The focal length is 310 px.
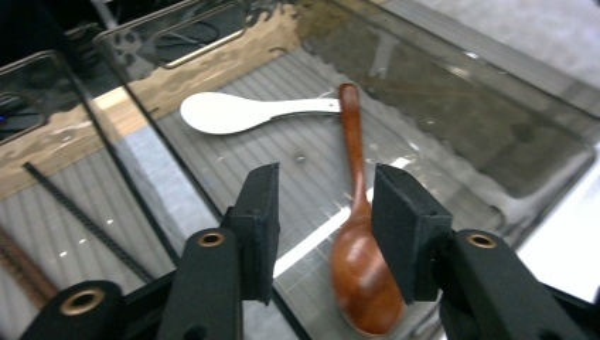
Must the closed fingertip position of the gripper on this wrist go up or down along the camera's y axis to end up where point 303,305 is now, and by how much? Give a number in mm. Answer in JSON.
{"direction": "down", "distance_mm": 71}

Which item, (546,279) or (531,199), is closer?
(546,279)

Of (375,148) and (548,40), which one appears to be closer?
(375,148)

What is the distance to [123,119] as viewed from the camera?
26.5 cm

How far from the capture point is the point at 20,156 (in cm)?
23.1

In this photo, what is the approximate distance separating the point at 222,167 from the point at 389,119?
0.449 ft

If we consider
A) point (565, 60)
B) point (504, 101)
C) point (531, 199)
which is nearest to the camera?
point (504, 101)

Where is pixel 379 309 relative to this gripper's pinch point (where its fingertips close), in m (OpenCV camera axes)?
(0.030, 0.062, 0.040)

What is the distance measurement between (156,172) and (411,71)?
0.198 metres

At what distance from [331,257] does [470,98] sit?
12.2 centimetres

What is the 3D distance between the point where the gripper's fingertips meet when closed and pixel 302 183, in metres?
0.110

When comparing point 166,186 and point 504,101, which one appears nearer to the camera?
point 504,101

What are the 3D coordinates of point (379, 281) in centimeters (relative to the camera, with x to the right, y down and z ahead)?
(4.2, 5.8, 16.1)

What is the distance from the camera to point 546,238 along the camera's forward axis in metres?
0.192

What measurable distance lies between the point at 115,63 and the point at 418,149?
23.5 cm

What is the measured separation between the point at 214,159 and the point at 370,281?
0.147m

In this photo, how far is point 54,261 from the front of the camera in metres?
0.198

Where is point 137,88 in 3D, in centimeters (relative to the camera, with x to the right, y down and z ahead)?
(-13.1, -6.6, 24.7)

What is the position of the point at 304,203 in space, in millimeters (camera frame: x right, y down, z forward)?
(3, 23, 215)

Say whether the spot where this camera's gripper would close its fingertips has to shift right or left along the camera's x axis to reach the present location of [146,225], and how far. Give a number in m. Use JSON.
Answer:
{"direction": "left", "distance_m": 0.115}

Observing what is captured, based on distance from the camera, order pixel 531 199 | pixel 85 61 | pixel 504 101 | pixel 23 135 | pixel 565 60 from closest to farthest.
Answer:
pixel 504 101, pixel 531 199, pixel 23 135, pixel 565 60, pixel 85 61

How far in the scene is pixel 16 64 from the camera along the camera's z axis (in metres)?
0.196

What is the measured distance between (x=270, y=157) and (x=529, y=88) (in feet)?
0.545

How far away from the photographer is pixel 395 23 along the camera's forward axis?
0.203 metres

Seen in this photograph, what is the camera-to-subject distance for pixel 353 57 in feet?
0.791

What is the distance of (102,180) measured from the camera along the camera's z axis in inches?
9.18

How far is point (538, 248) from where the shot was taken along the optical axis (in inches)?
7.46
